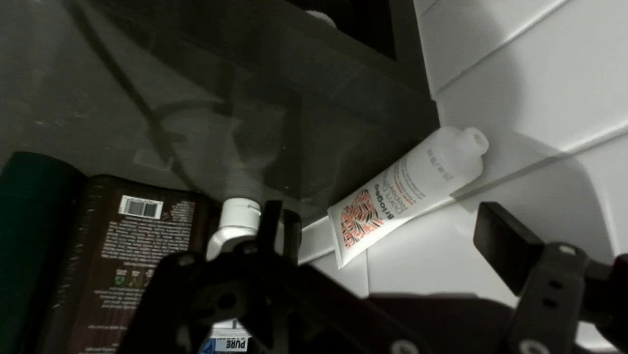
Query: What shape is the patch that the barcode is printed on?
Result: A rectangle
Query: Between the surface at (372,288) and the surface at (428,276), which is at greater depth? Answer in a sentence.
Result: In terms of distance to the camera, between the surface at (372,288) and the surface at (428,276) the larger belongs to the surface at (372,288).
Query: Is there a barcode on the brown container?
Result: Yes, the brown container has a barcode on it.
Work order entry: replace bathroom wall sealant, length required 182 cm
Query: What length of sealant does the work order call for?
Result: 182 cm
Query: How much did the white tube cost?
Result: The photo can't show its price.
